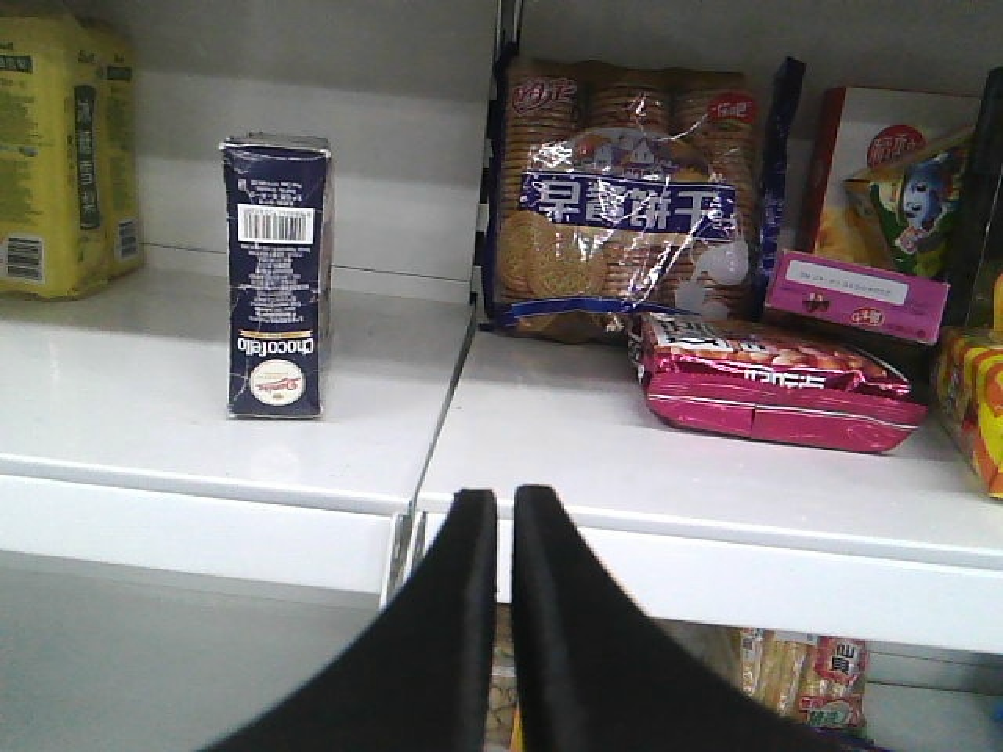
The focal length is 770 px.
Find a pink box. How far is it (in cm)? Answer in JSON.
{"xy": [894, 304], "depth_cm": 40.6}
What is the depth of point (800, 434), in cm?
36.5
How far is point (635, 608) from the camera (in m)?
0.082
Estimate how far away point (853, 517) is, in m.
0.300
